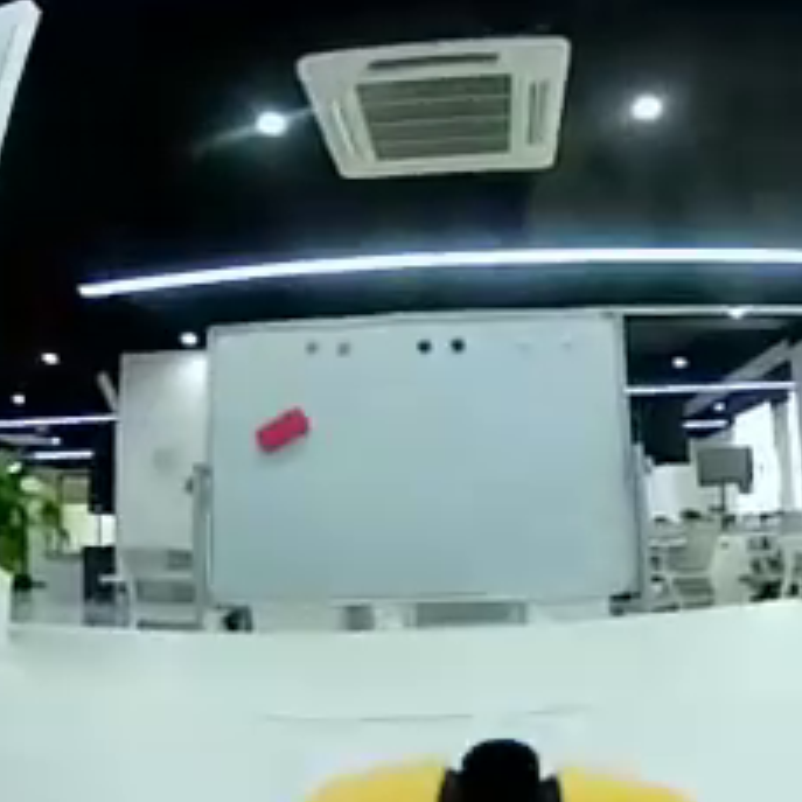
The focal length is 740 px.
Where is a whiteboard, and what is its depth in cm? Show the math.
Location: (460, 467)
Edge pixels: (211, 457), (632, 457)
Span in pixels = 632 − 211 = 421 px
Physical span ≈ 87.6 cm
Depth = focal length × physical span ÷ span in pixels = 740 × 87.6 ÷ 421 = 154.0 cm
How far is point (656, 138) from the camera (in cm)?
357.4
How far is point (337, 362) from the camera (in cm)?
150.0
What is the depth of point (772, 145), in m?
3.650
